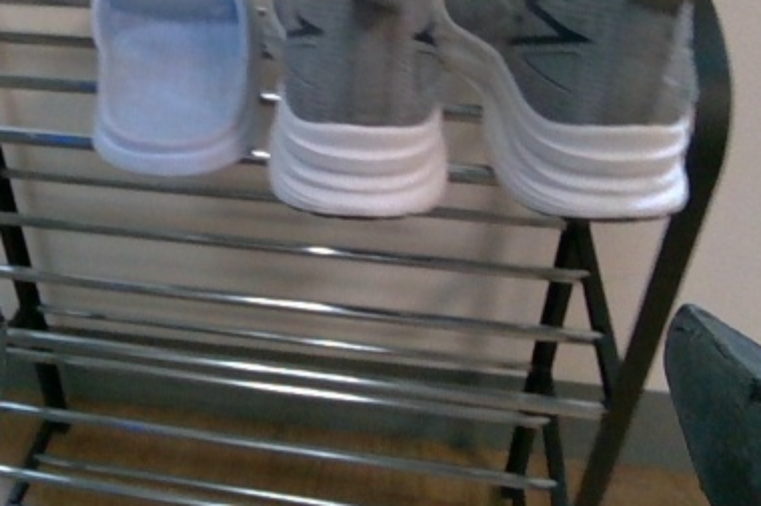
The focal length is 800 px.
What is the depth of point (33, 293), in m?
0.758
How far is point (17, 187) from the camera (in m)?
0.704
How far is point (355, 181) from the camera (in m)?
0.353
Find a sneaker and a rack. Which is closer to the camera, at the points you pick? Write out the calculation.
Sneaker: pixel (357, 139), depth ≈ 35.2 cm
Rack: pixel (215, 339), depth ≈ 76.8 cm
Compare the depths: 35.2 < 76.8
Closer: sneaker
